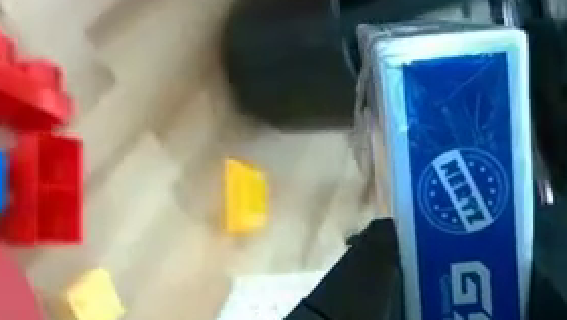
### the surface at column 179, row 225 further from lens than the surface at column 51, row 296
yep

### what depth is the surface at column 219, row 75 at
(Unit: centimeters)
around 59.3 cm

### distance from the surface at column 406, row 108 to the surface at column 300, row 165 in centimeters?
around 60.5 cm

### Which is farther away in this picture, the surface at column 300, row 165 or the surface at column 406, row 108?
the surface at column 300, row 165

